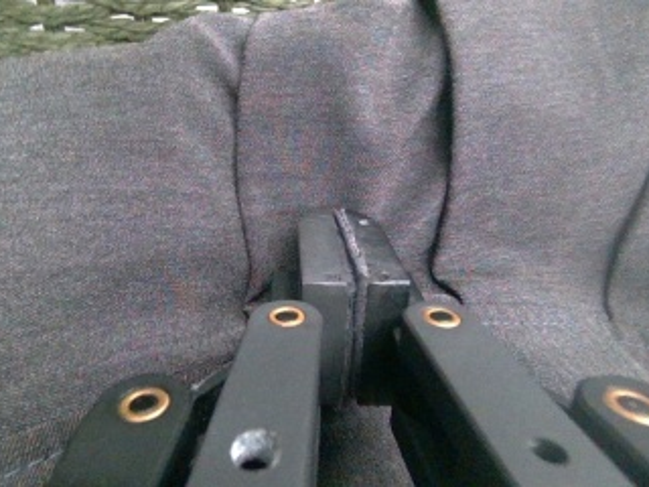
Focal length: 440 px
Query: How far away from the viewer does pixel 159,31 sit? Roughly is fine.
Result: 135 mm
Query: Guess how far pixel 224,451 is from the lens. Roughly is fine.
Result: 48 mm
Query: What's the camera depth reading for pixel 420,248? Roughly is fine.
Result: 141 mm
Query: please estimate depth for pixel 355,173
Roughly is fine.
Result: 133 mm
